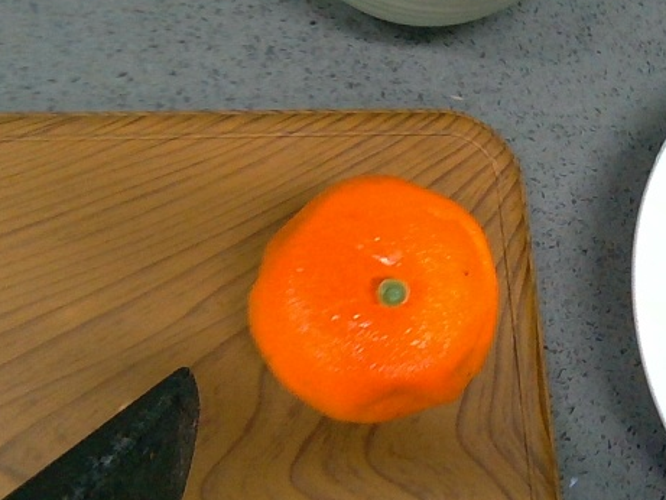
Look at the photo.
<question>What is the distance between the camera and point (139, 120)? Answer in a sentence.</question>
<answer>From where the picture was taken, point (139, 120) is about 22.3 cm away.</answer>
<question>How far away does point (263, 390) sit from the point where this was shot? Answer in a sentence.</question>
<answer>The distance from the camera to point (263, 390) is 20.1 cm.</answer>
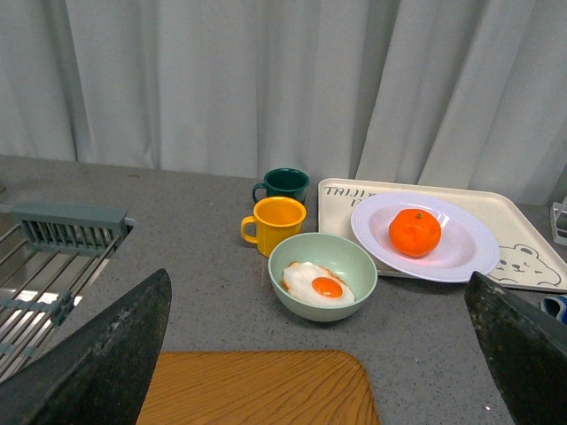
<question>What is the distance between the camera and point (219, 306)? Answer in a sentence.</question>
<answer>From where the picture was taken, point (219, 306) is about 45.2 cm away.</answer>
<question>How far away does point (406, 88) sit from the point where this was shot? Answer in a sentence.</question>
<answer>The distance from the camera to point (406, 88) is 61.0 cm.</answer>
